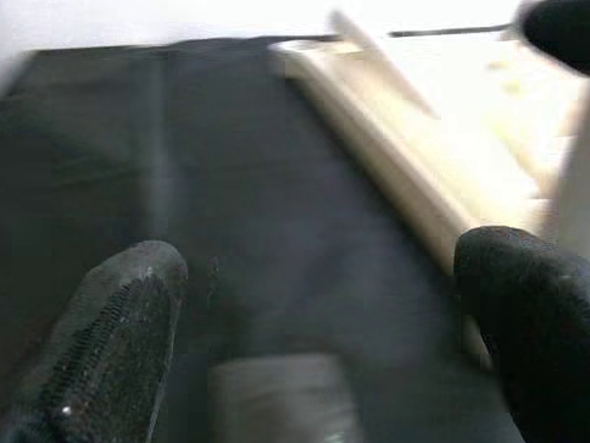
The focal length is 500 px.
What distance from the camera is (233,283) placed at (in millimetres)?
293

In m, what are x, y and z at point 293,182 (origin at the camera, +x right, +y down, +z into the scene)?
(-0.002, -0.031, 0.389)

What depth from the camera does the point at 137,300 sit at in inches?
3.03

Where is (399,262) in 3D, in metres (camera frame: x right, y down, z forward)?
(0.065, 0.026, 0.310)

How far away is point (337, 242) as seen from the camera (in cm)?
32.8

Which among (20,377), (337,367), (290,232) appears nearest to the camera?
(20,377)

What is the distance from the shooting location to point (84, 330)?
0.220ft

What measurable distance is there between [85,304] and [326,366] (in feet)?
0.608

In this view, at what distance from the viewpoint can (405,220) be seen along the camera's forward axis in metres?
0.344

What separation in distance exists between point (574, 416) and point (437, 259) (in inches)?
9.76

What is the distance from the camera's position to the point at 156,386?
8.4 cm

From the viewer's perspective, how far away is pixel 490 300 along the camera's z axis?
0.290ft

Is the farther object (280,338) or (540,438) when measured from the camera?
(280,338)

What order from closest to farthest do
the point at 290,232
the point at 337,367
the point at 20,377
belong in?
the point at 20,377
the point at 337,367
the point at 290,232

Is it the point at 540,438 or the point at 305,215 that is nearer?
the point at 540,438

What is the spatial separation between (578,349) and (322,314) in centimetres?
21.1

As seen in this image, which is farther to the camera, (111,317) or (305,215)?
(305,215)

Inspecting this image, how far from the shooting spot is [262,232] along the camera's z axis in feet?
1.107

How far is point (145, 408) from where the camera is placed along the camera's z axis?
0.257 feet

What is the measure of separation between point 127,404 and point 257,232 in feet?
0.877

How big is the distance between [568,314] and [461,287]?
0.103 ft

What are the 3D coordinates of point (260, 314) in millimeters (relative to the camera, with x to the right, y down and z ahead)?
(-19, 51, 273)

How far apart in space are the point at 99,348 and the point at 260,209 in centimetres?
29.6
